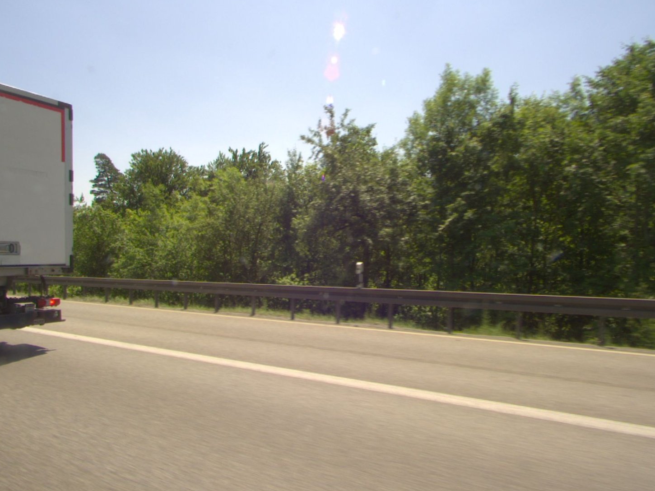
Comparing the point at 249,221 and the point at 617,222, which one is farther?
the point at 249,221

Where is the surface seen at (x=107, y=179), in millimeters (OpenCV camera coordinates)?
(-35514, -10264, 70266)

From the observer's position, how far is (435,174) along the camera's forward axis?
639 inches

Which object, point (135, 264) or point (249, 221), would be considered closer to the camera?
point (249, 221)

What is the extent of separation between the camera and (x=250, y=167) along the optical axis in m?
48.8

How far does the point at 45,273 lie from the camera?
6592 millimetres

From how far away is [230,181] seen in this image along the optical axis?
25316mm

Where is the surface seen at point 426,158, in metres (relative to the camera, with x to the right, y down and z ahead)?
(3.57, -3.01, 16.20)

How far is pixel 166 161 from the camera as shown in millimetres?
55662

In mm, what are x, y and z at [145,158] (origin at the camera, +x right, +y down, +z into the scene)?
(-23729, -10861, 56954)

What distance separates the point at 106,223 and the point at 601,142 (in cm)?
2669

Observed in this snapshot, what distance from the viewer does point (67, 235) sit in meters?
6.94

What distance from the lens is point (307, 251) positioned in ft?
70.9

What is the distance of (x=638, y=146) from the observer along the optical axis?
13.2 metres

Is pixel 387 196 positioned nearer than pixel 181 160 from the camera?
Yes

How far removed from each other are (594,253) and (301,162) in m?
13.4

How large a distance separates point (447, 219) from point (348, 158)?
4294 millimetres

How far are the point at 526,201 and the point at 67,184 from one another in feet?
60.8

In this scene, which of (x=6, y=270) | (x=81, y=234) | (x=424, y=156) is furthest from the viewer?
(x=424, y=156)

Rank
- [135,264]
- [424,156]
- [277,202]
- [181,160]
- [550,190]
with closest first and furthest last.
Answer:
[424,156] < [550,190] < [277,202] < [135,264] < [181,160]

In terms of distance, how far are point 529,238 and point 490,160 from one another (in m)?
5.81

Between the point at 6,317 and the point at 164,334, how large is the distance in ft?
8.77

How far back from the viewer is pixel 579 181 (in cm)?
1389
